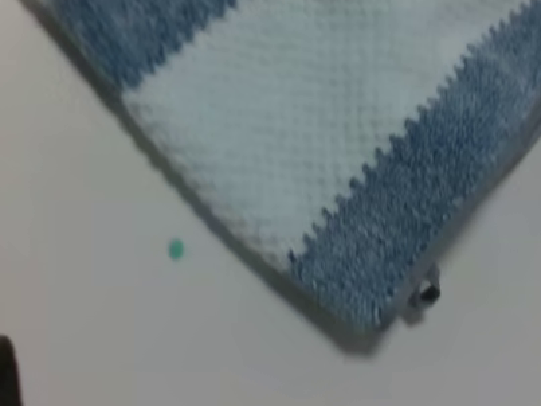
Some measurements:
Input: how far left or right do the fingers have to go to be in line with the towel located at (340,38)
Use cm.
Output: 1.8 cm right.
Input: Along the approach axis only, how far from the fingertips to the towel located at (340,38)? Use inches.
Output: Approximately 9.6 in.
